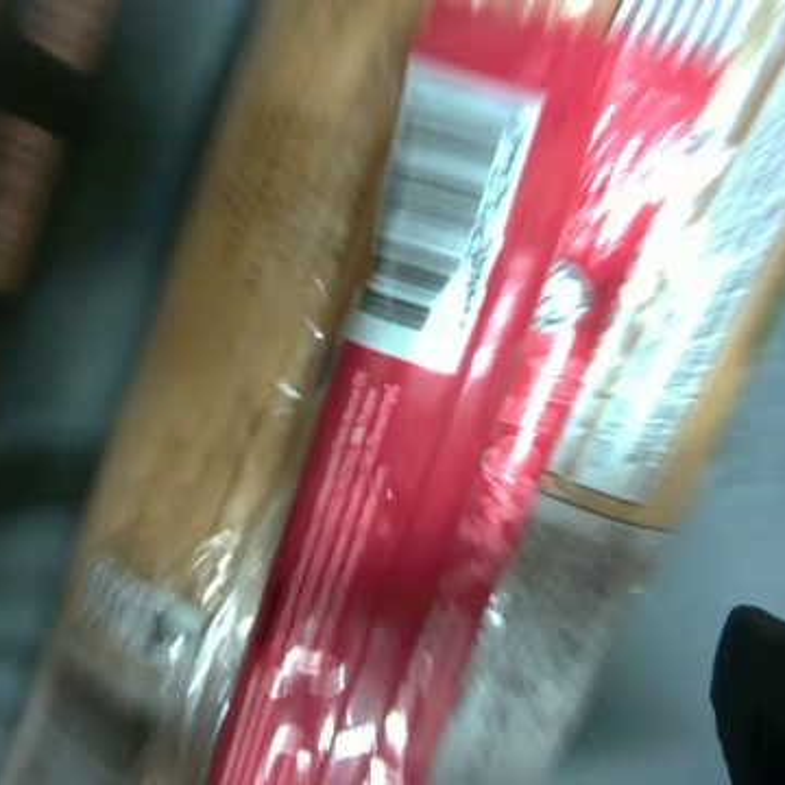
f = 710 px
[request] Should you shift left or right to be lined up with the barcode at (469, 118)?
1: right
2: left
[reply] 1
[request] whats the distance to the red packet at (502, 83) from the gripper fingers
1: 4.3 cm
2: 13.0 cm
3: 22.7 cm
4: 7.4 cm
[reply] 4
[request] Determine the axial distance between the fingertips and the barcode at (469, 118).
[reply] 2.0 cm
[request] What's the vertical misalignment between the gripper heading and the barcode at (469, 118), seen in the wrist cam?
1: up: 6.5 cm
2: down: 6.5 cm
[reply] 1
